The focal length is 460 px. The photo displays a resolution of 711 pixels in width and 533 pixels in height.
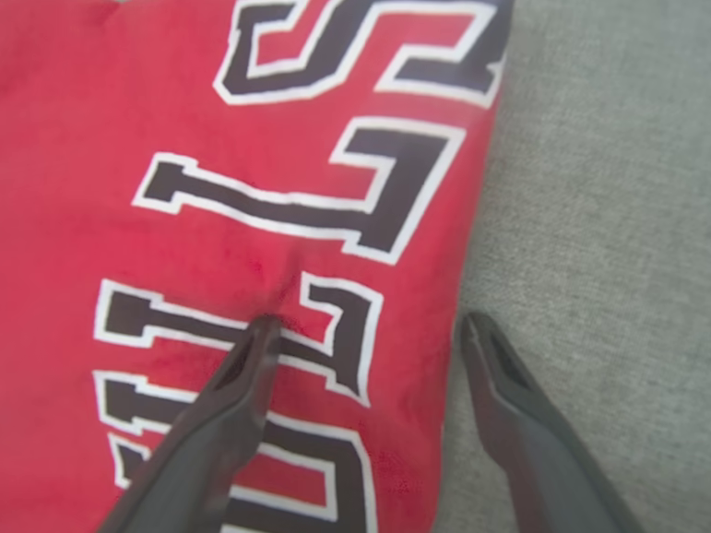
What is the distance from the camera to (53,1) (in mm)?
126

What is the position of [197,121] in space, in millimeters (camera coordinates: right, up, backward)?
(-37, 34, -108)

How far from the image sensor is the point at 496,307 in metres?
0.097

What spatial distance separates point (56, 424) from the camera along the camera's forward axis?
0.381 ft

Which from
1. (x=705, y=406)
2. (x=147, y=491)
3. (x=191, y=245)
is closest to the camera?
(x=147, y=491)

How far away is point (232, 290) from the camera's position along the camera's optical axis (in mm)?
104

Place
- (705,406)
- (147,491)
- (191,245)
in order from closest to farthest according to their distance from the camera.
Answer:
(147,491) → (705,406) → (191,245)

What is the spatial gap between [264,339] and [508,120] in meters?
0.071

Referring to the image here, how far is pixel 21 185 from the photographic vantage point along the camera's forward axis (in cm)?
12.1

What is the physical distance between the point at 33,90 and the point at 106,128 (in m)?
0.029

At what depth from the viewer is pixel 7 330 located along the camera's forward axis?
120 mm

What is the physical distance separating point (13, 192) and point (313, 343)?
93 millimetres

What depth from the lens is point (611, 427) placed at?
0.089 m

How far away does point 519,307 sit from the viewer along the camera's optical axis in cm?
9.5

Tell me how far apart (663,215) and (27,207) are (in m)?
0.151

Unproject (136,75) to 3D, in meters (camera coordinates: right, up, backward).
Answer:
(-0.056, 0.049, -0.116)

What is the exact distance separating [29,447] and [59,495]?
0.048 ft

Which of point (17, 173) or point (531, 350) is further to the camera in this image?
point (17, 173)

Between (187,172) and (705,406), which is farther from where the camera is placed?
(187,172)

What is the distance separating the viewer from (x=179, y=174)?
0.353ft

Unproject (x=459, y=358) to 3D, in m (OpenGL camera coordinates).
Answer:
(0.022, -0.020, -0.099)

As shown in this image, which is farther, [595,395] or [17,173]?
[17,173]
